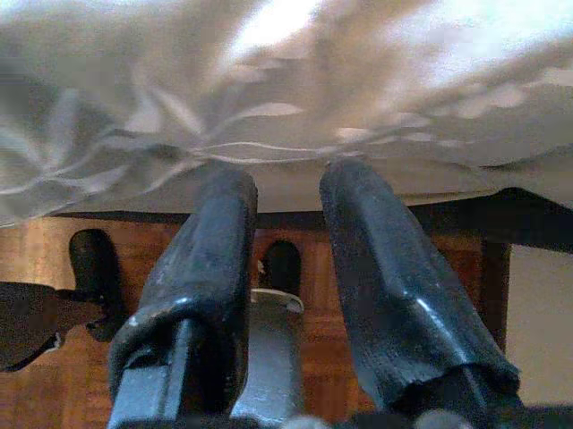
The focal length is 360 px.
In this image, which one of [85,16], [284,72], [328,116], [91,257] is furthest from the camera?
[91,257]

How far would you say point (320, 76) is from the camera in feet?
0.44

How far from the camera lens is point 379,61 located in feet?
0.42

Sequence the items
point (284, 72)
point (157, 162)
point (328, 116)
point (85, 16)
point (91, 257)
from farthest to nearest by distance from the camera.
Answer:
point (91, 257)
point (157, 162)
point (328, 116)
point (284, 72)
point (85, 16)

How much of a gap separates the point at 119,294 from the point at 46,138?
57.6cm

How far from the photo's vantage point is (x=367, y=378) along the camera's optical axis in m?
0.07

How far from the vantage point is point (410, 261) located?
2.42 inches

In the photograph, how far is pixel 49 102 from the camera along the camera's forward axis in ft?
0.46

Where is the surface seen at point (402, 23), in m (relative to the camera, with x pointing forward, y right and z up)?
(0.117, 0.039, 0.061)

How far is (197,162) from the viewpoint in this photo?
214mm

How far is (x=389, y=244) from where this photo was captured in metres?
0.06

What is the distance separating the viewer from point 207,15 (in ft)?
0.36

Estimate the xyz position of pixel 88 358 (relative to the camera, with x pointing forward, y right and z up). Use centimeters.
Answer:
(67.8, -36.9, -28.4)

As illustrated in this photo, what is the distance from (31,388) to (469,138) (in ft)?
2.79

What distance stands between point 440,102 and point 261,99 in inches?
2.77

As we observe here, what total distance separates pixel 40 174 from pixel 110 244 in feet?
1.73

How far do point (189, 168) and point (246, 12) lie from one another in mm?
127

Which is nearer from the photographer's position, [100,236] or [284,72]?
[284,72]

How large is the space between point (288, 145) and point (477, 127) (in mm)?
86

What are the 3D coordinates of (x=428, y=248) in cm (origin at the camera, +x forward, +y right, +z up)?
(6.4, 2.6, -0.7)

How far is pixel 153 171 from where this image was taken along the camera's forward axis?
21.3 cm

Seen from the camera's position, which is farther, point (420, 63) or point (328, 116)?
point (328, 116)

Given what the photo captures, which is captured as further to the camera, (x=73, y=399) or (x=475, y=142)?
(x=73, y=399)
